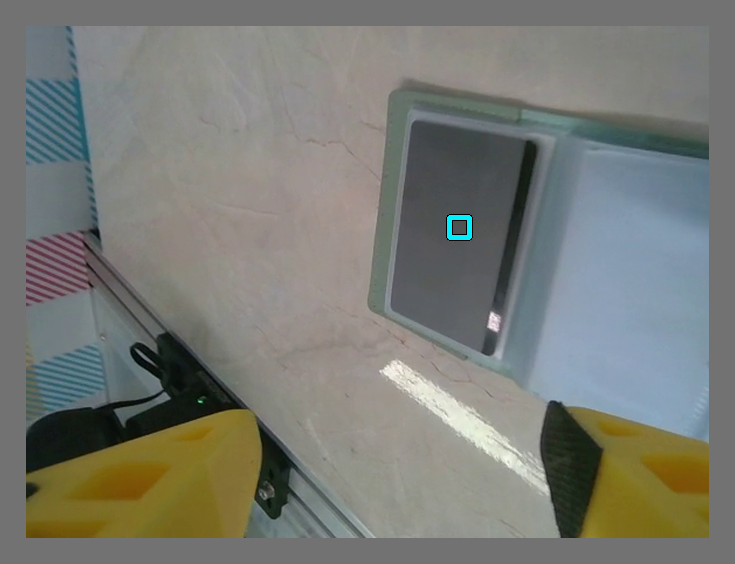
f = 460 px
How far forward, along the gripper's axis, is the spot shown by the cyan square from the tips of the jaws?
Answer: 10 cm
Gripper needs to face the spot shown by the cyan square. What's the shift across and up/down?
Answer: 2 cm to the right, then 0 cm up
